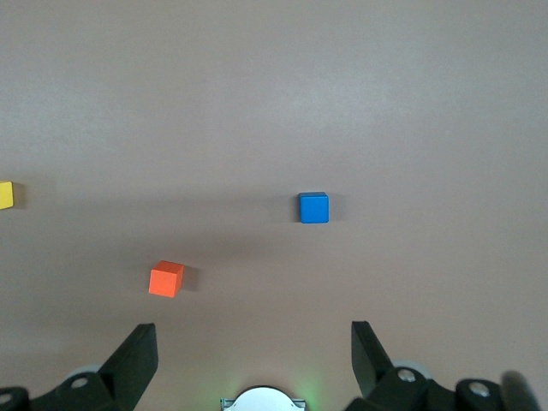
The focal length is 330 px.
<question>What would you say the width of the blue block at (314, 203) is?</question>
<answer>4.9cm</answer>
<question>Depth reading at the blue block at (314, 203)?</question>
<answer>59.0cm</answer>
